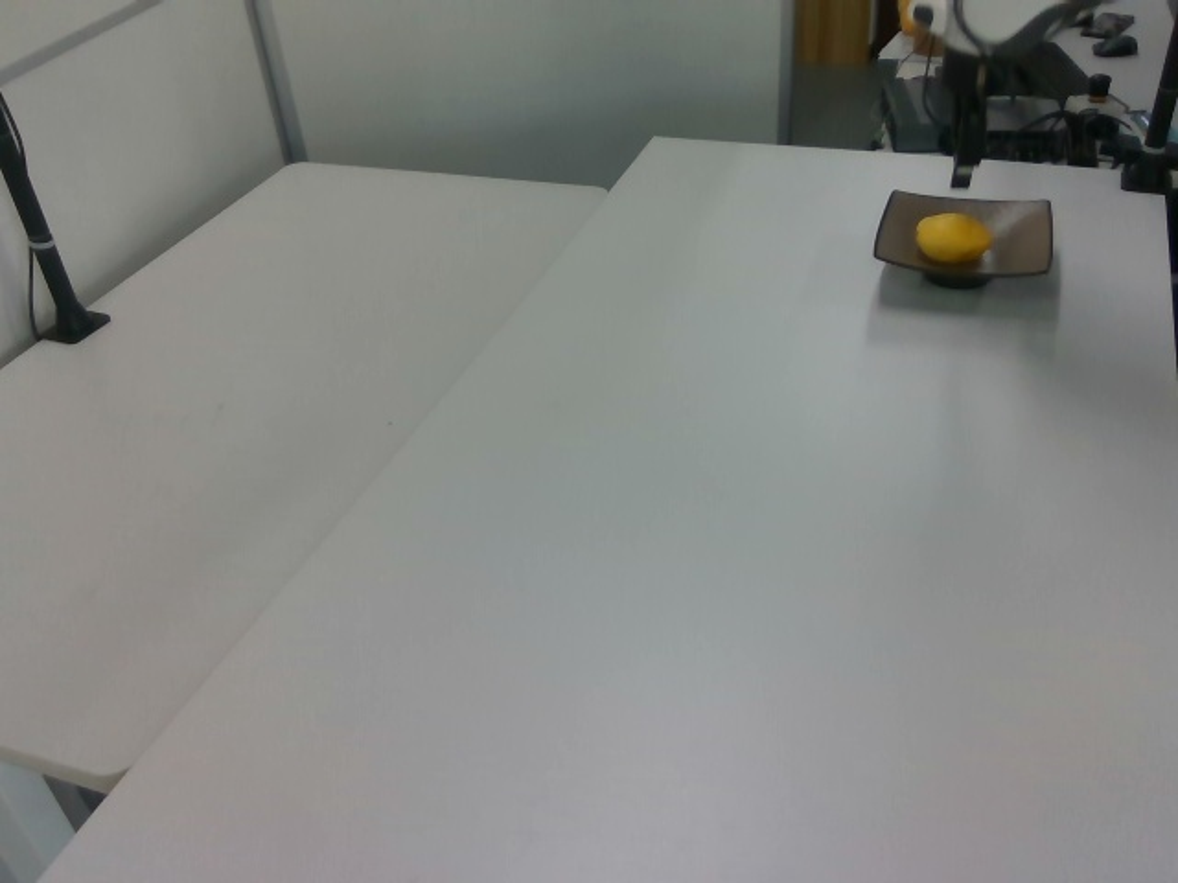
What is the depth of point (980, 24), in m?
1.094
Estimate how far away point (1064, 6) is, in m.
1.034
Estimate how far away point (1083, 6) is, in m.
1.023
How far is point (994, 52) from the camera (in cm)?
111.4
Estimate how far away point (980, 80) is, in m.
1.257
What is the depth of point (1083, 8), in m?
1.025
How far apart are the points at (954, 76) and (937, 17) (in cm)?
6.7
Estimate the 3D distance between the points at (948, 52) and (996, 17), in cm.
19.1
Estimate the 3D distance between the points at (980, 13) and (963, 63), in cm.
16.8
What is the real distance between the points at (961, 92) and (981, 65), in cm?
3.6
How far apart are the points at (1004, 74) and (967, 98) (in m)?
0.045
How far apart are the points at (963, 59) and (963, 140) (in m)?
0.088
